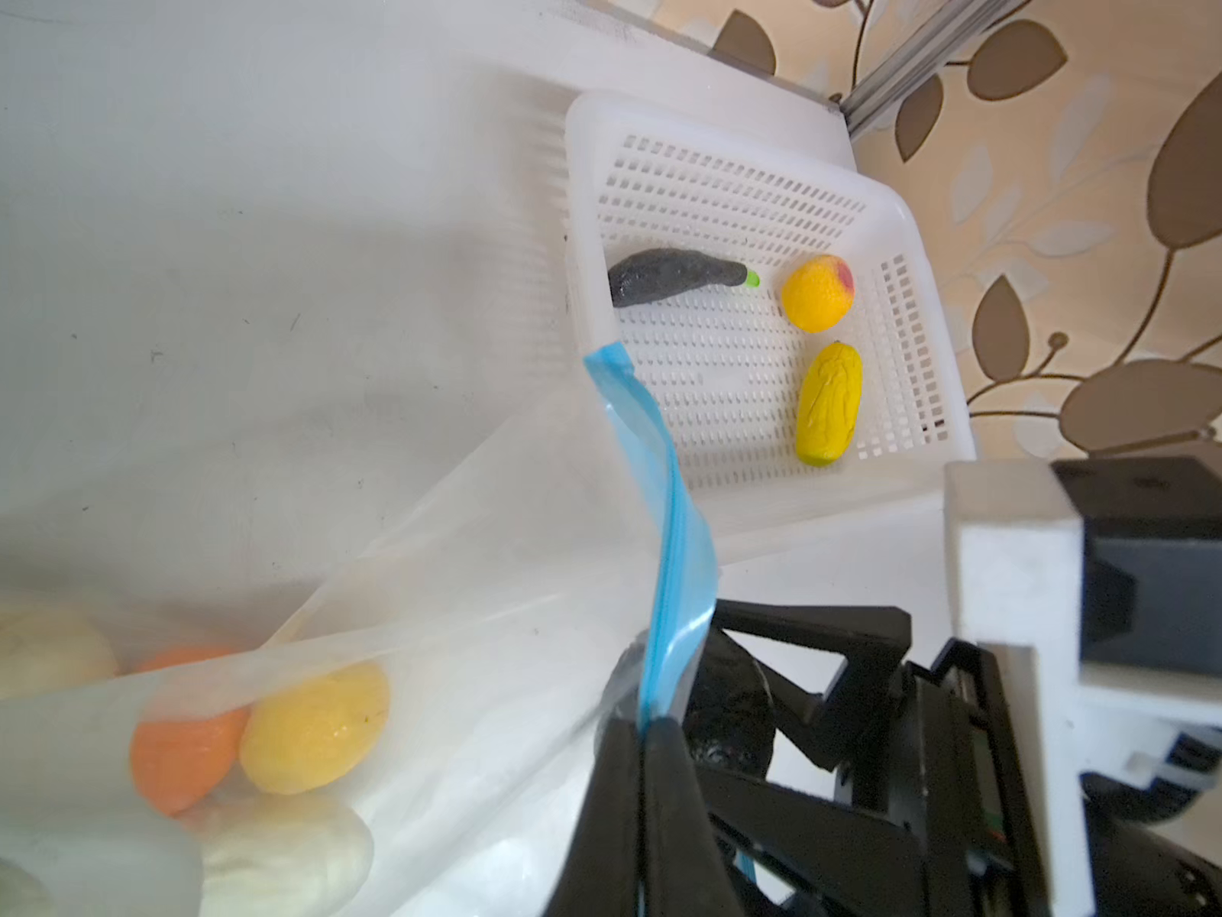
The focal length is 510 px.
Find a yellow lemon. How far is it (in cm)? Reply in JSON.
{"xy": [311, 733], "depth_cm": 21.2}
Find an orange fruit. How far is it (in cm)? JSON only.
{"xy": [183, 753], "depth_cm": 19.7}
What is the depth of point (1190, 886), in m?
0.127
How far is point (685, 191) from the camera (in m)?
0.376
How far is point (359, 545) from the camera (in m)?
0.280
